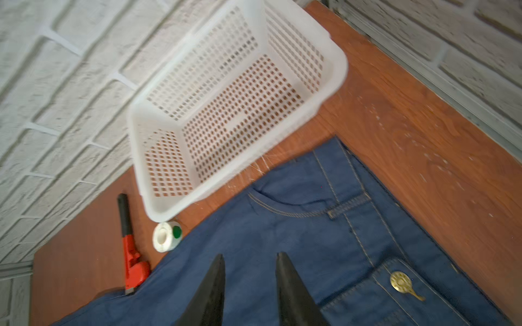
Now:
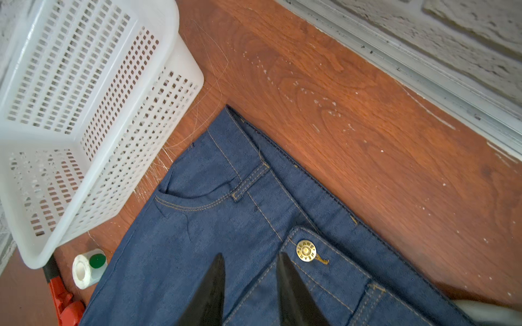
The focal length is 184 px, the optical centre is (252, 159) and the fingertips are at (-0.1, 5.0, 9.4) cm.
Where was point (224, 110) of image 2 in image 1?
[334, 140]
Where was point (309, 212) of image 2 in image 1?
[405, 249]
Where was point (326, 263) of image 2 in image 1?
[421, 300]
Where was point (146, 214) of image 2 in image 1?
[236, 205]
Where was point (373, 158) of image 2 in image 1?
[481, 219]
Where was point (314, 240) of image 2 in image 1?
[410, 275]
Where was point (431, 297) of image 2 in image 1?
out of view
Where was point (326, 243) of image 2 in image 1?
[424, 281]
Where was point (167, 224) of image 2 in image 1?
[255, 219]
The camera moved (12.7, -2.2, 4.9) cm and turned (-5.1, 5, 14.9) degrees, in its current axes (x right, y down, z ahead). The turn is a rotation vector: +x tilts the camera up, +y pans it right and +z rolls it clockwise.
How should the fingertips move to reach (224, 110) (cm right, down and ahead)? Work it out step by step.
Match in image 1: (334, 140)
Lens distortion: small
Without the rotation = (334, 140) rotated by (5.1, -5, -14.9) degrees = (307, 106)
Shift in x = 307 - 224 = 83 px
Pixels from centre = 307 - 252 = 55 px
Depth = (focal length × move right - pixels from centre × move ahead) / shift = (184 × 12.7 - 55 × 4.9) / 83 = (2336.8 - 269.5) / 83 = 2067.3 / 83 = 24.9 cm
Right of the camera ≈ -3.8 cm
Down from the camera ≈ -6.2 cm
Offset = (right, down, depth) - fingertips = (-3.8, -6.2, 24.9) - (-0.1, 5.0, 9.4) = (-3.7, -11.2, 15.5) cm
Between the fingers? no
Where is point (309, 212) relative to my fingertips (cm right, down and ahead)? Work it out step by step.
Match in image 1: (405, 249)
Lens distortion: small
Without the rotation = (405, 249) rotated by (5.1, -5, -14.9) degrees = (390, 189)
Shift in x = 390 - 309 = 81 px
Pixels from centre = 390 - 252 = 138 px
Depth = (focal length × move right - pixels from centre × move ahead) / shift = (184 × 12.7 - 138 × 4.9) / 81 = (2336.8 - 676.2) / 81 = 1660.6 / 81 = 20.5 cm
Right of the camera ≈ 6.4 cm
Down from the camera ≈ 5.6 cm
Offset = (right, down, depth) - fingertips = (6.4, 5.6, 20.5) - (-0.1, 5.0, 9.4) = (6.5, 0.6, 11.1) cm
Between the fingers? no
